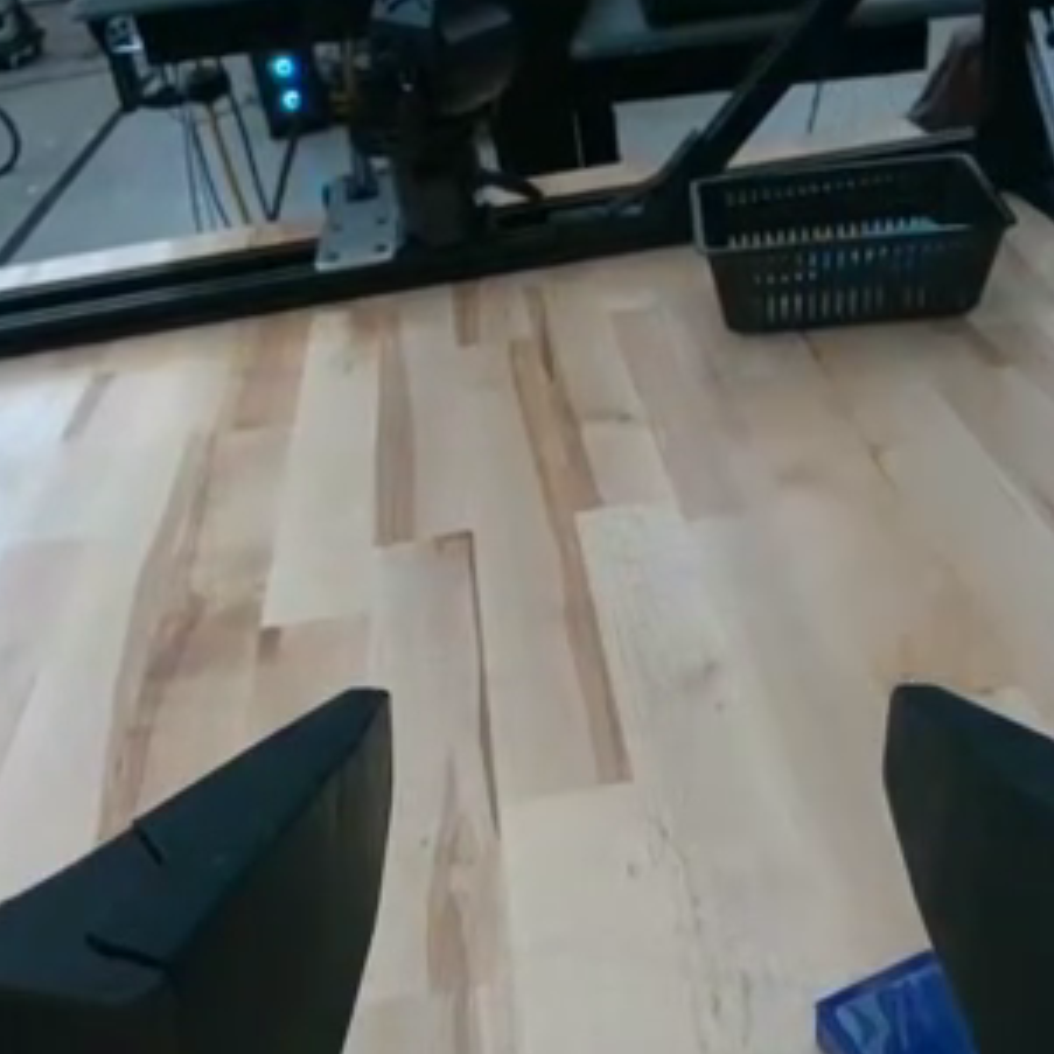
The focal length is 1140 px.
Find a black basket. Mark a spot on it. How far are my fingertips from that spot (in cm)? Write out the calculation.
Where the fingertips would meet: pixel (647, 727), depth: about 11.0 cm
Black basket: pixel (849, 243), depth: about 56.3 cm
Forward = object depth - fingertip depth = 56.3 - 11.0 = 45.3 cm
Right of the fingertips: about 14.2 cm
Down from the fingertips: about -16.1 cm
Distance = sqrt(forward^2 + right^2 + down^2) = sqrt(45.3^2 + 14.2^2 + (-16.1)^2) = 50.1 cm
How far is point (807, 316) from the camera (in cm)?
58.9
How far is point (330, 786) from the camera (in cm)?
8.4
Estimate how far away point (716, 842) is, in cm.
33.4
